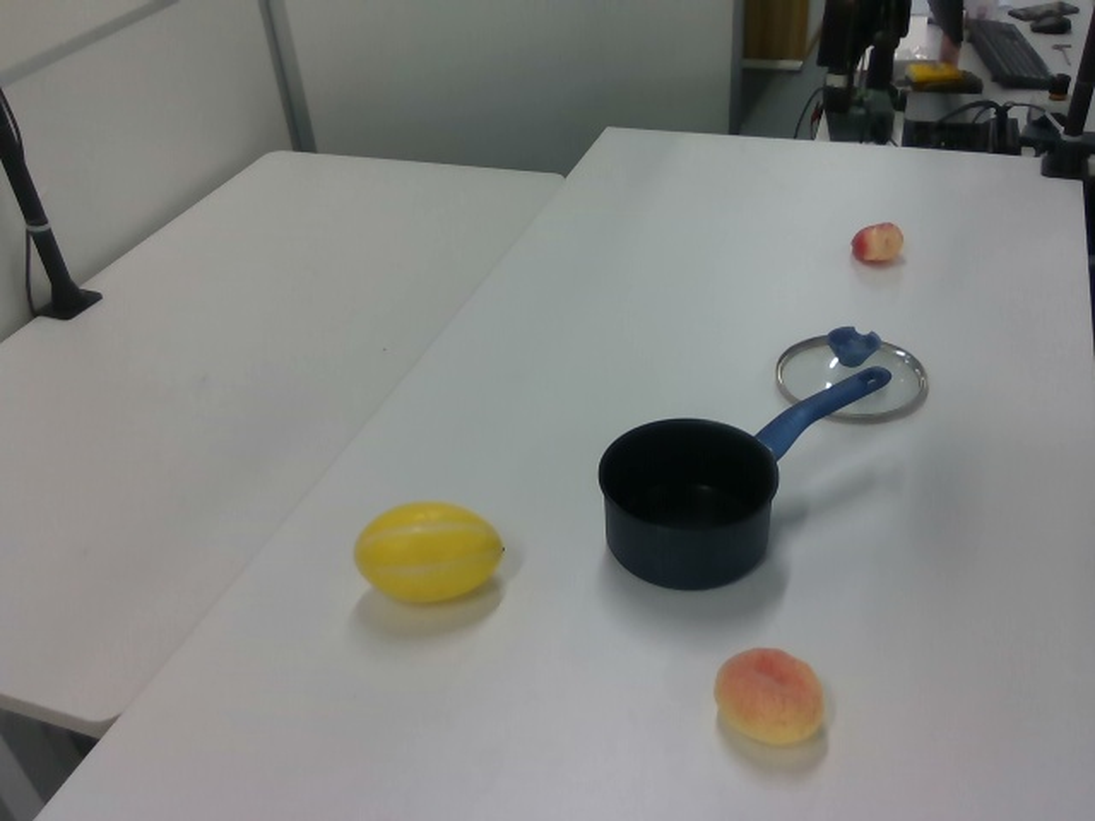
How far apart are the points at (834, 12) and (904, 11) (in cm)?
13.0
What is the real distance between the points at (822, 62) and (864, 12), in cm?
5.6
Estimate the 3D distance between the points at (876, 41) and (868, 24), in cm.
8.4
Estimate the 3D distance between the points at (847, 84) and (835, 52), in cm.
3.1
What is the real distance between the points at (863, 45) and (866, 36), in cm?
0.8
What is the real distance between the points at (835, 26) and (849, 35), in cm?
1.7
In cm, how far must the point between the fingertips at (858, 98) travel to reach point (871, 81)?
4.4
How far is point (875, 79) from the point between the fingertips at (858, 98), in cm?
4.4
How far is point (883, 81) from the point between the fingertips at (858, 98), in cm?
4.4
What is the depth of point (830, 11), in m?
0.92
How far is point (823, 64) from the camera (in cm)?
93.6
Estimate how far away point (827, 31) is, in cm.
92.3
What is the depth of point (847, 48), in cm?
92.2
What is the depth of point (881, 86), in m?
1.03
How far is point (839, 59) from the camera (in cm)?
92.5
